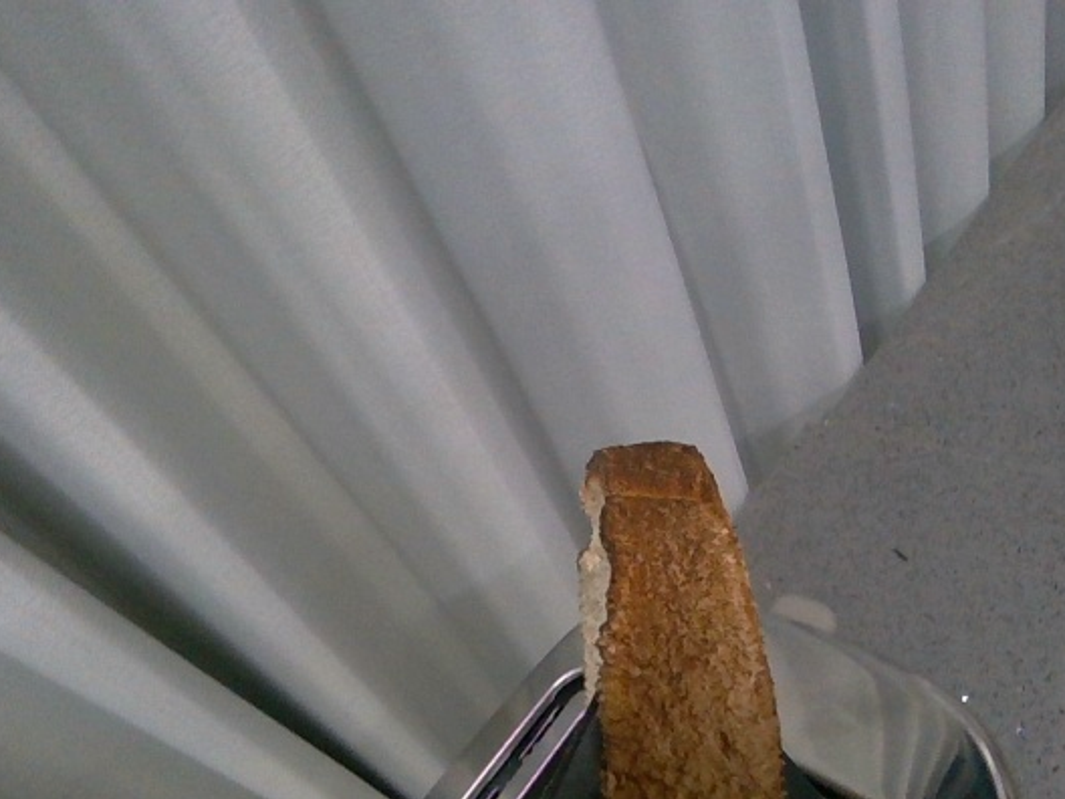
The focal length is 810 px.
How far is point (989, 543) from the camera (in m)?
0.454
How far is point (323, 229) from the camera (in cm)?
30.5
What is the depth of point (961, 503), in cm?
47.9
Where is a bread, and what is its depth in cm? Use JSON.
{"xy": [678, 674], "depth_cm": 7.6}
